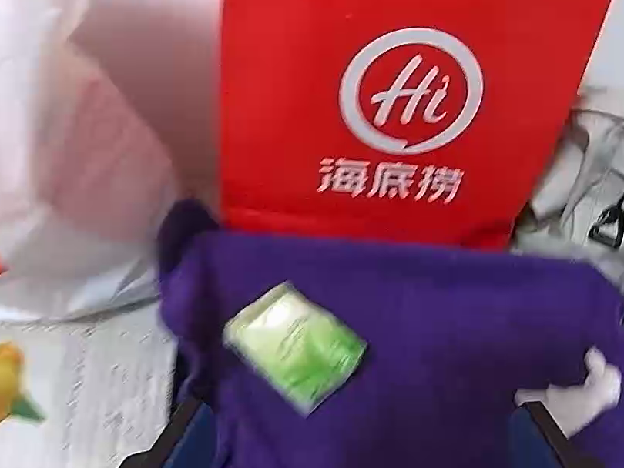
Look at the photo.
- If the robot picked up the green tissue pack, would it need to carry it left or right to reach the purple towel located at column 398, row 466? Format: JSON
- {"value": "right"}
- which way does the green tissue pack move in the image to get to the red paper bag located at column 407, row 45, up or down? Format: JSON
- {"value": "up"}
- Which horizontal direction must the red paper bag located at column 407, row 45 itself travel to be centred in the picture? Format: JSON
- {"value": "left"}
